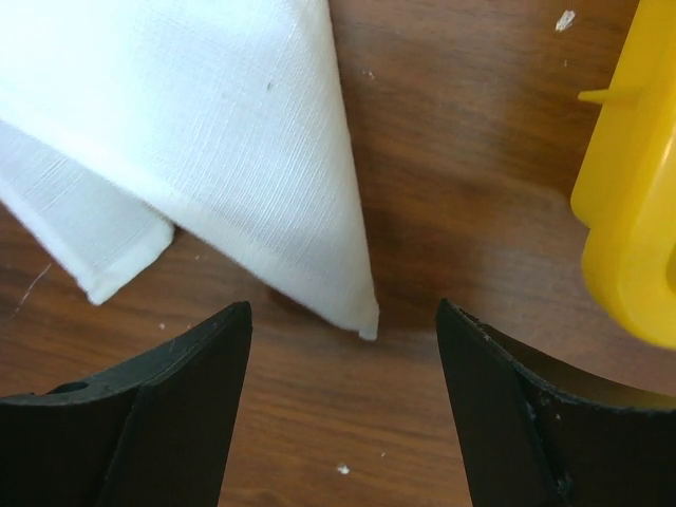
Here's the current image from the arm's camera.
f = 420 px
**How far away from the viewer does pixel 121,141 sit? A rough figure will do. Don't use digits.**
thirteen centimetres

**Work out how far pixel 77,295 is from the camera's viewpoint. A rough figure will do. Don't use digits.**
eighteen centimetres

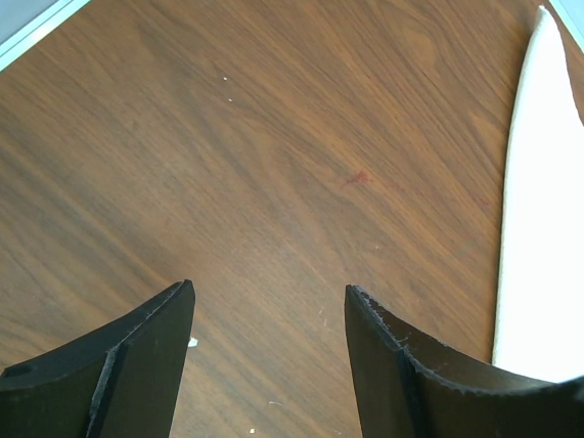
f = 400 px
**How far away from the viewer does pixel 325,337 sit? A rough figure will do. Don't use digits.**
thirty-three centimetres

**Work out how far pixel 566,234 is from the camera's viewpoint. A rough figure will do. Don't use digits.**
forty-two centimetres

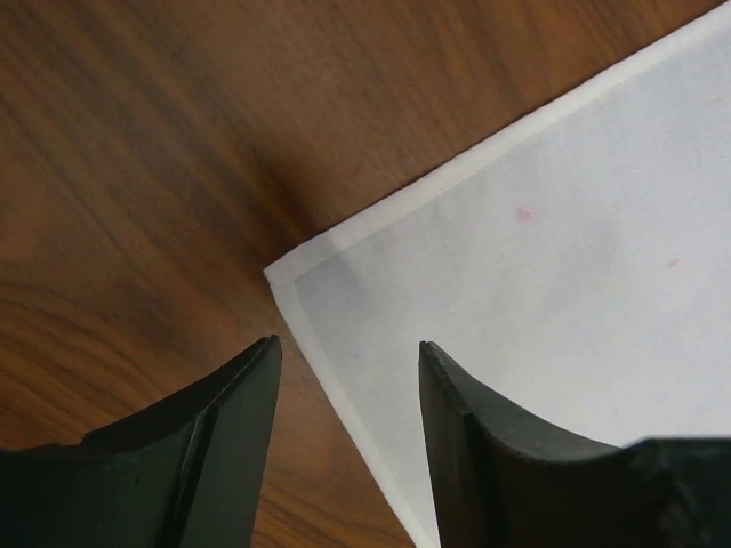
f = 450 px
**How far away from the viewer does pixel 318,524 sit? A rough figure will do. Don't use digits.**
twenty-two centimetres

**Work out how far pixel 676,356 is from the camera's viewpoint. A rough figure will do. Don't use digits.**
twenty-four centimetres

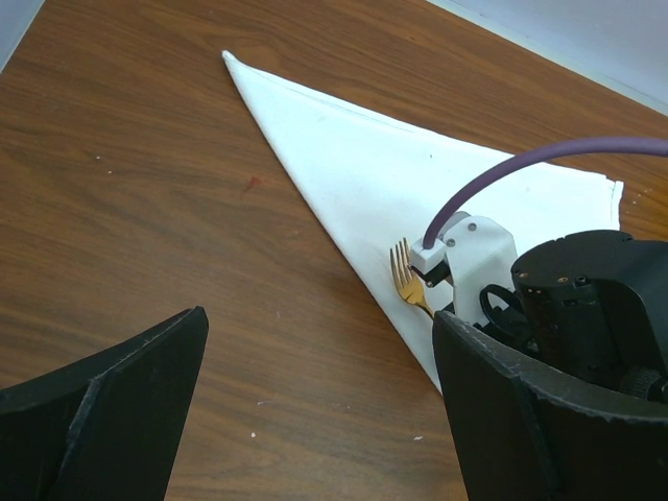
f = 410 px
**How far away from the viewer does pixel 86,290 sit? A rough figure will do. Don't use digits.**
thirty-three centimetres

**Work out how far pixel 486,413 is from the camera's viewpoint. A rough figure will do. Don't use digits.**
ten centimetres

